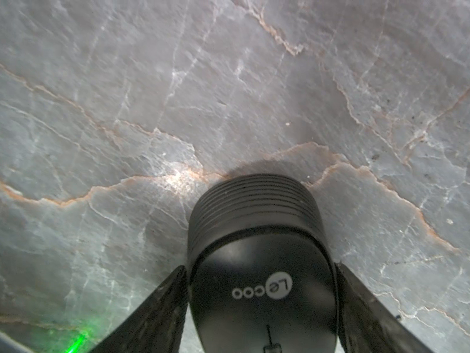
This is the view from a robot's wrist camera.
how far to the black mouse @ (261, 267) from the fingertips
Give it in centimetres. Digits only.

3.5

